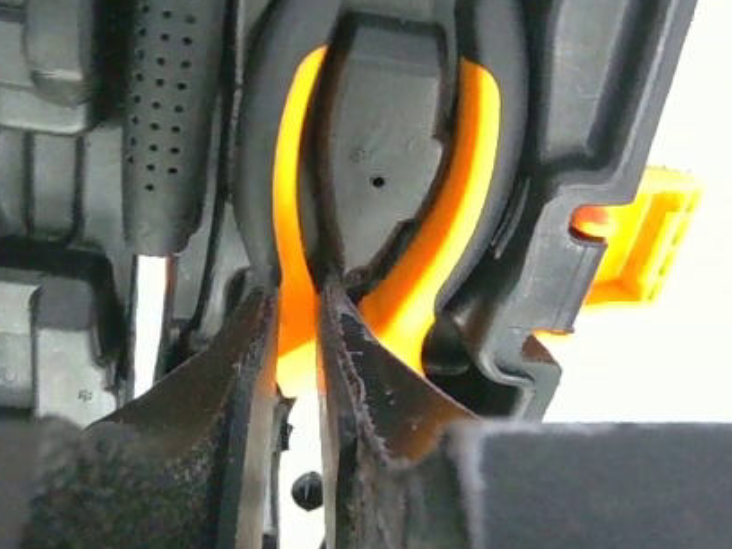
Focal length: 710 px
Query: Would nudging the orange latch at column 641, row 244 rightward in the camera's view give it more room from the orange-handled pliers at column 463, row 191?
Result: Yes.
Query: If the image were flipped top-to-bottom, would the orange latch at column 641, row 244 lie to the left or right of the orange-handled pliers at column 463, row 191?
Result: Right.
